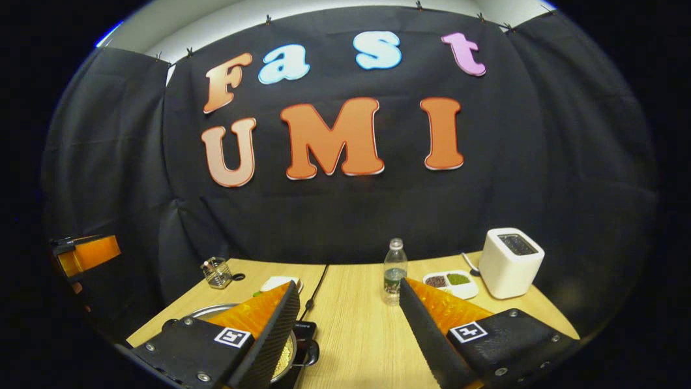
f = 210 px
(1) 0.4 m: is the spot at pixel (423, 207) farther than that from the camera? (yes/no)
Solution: Yes
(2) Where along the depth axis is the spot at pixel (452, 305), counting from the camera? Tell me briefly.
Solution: Close to 0.095 m.
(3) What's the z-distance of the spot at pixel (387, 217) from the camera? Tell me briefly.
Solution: Around 0.734 m.
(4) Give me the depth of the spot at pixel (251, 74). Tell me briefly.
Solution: I'd say 0.663 m.
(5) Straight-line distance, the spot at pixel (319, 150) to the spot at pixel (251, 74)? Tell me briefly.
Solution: About 0.491 m.
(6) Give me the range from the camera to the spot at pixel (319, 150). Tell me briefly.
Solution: I'd estimate 0.706 m.
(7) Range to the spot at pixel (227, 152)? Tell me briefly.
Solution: I'd say 0.734 m.
